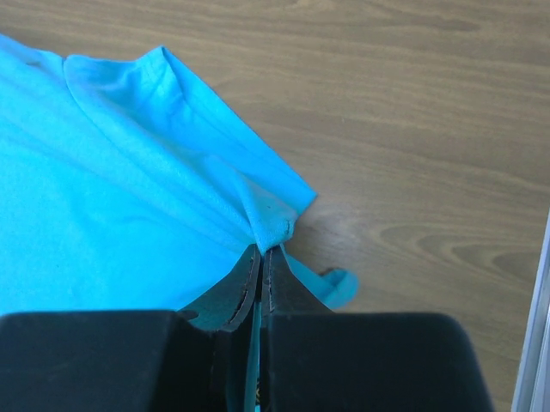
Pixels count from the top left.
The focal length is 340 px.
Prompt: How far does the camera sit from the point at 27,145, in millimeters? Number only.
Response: 252

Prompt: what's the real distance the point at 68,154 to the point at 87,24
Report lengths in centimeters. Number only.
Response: 11.2

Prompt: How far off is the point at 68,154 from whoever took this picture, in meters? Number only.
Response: 0.245

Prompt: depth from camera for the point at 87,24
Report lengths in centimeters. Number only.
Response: 27.0

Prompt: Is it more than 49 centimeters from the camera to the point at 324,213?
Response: No

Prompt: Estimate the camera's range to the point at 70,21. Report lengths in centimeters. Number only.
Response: 27.2

